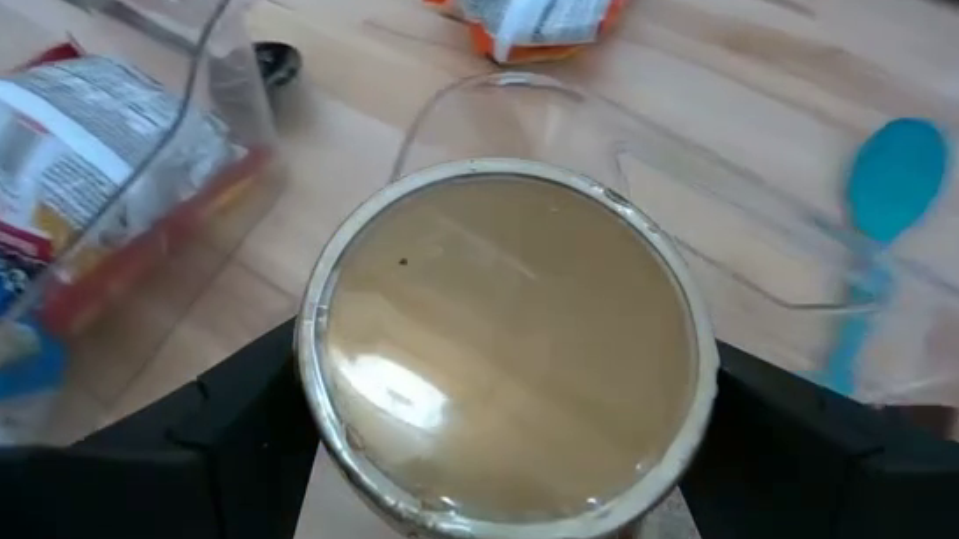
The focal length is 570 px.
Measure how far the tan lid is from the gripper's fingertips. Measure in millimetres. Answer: ~26 mm
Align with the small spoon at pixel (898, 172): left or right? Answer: right
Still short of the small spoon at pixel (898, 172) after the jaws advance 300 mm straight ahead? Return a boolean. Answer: false
